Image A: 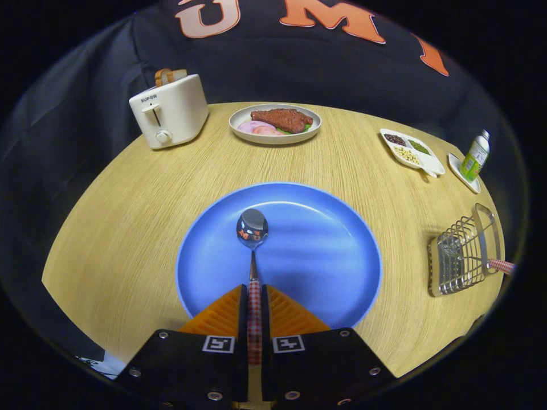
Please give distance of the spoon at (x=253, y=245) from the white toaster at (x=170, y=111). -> 33.6 cm.
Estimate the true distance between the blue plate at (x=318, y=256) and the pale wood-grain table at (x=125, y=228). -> 28.2 cm.
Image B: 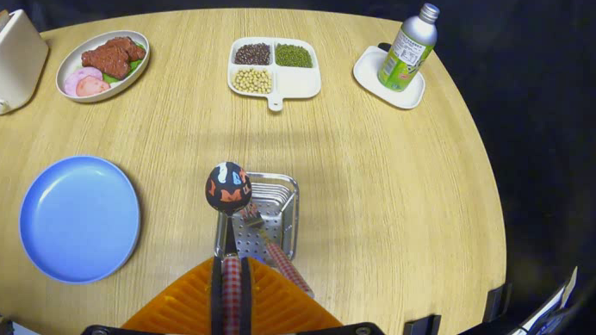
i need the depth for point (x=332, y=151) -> 40.6 cm.
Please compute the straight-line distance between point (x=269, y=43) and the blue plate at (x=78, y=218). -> 46.8 cm.
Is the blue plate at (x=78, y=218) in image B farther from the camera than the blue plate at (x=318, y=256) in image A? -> Yes.
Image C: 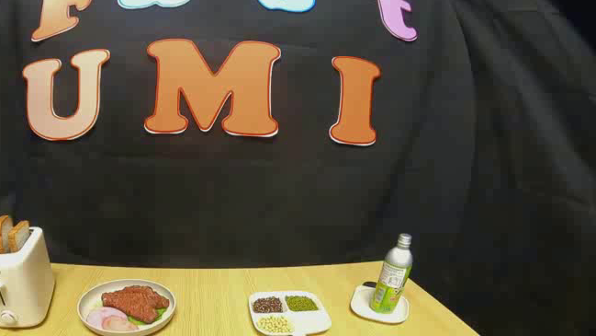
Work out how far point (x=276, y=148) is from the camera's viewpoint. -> 89.2 cm.
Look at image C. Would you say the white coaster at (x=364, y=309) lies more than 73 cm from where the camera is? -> No.
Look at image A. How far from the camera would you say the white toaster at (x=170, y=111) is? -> 28.8 cm.
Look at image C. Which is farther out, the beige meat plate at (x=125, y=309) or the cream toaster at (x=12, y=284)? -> The beige meat plate.
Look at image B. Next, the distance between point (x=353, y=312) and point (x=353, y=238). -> 11.1 cm.
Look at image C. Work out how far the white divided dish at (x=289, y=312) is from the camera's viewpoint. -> 53.3 cm.
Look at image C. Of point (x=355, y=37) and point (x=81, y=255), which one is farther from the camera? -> Point (x=355, y=37).
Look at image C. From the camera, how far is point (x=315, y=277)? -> 73.3 cm.
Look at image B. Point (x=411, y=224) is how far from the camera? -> 36.9 cm.
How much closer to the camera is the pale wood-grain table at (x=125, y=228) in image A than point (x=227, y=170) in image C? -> 63.9 cm.
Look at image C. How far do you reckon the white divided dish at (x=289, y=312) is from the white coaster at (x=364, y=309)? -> 17.1 cm.
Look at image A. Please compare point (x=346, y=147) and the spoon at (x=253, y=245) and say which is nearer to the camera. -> The spoon at (x=253, y=245).
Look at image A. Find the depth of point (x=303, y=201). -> 23.6 cm.
